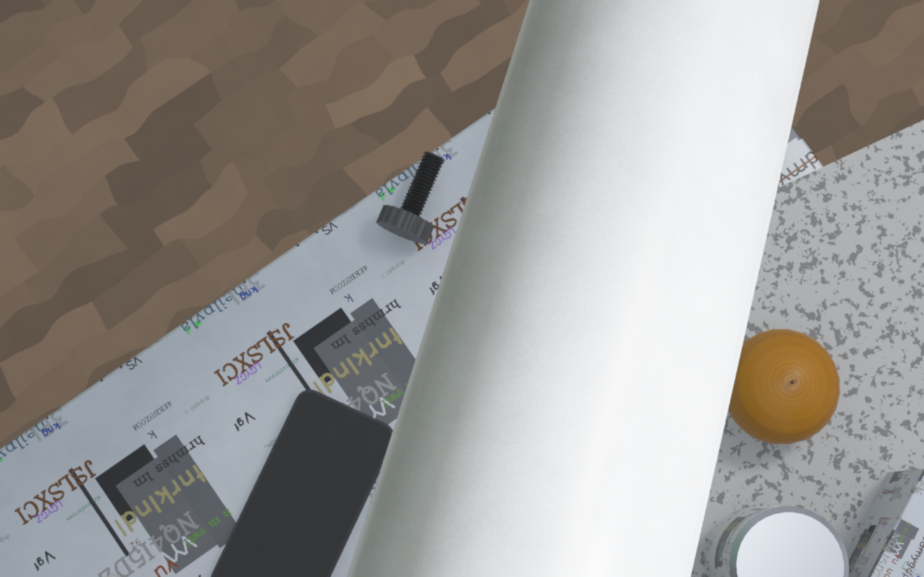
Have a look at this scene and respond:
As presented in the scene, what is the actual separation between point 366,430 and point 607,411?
2.418 ft

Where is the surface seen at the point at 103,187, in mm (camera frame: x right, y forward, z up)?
(-402, 1830, 114)

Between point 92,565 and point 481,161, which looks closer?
point 481,161

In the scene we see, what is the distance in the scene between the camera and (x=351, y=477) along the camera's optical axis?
110.9 centimetres

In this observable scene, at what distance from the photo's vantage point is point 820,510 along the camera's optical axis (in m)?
1.115

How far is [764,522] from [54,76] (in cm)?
113.0

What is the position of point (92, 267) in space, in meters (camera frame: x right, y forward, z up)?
(-0.411, 1.817, 0.023)

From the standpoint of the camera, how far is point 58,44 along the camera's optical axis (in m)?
1.852

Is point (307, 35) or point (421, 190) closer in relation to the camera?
point (421, 190)

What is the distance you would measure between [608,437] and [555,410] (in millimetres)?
14

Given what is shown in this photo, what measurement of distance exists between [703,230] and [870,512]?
73.8cm

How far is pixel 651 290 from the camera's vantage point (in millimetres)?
402

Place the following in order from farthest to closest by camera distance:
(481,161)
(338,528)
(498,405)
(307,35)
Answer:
(307,35) → (338,528) → (481,161) → (498,405)

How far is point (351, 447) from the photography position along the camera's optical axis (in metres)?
1.112

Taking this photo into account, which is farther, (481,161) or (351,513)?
(351,513)

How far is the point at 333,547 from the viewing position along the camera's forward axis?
1.103 metres

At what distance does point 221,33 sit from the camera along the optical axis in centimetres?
185.5

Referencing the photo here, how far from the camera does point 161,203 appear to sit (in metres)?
1.827

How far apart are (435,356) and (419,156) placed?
4.708ft

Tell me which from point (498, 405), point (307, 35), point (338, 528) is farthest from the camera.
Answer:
point (307, 35)

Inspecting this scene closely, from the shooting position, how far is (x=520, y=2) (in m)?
1.861

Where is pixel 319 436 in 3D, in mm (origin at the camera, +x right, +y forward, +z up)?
(-97, 1113, -101)

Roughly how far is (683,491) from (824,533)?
2.096ft
